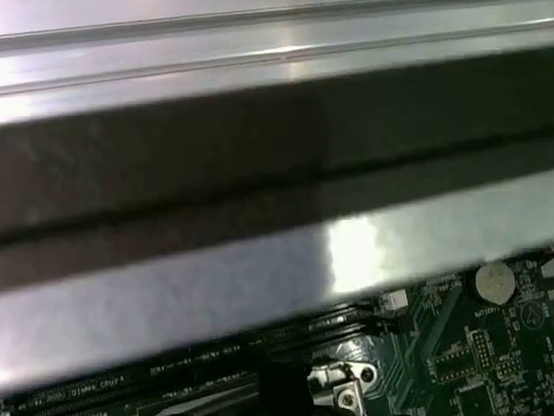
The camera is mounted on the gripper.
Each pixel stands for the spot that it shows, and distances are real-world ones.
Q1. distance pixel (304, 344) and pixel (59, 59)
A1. about 0.157 m

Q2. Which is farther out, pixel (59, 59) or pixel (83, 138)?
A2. pixel (59, 59)

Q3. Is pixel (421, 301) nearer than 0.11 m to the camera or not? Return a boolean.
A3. false

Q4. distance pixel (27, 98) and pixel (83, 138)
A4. about 0.187 m

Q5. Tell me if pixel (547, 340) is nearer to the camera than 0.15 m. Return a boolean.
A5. false

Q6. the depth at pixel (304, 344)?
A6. about 0.189 m

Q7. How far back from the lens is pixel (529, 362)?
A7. about 0.216 m

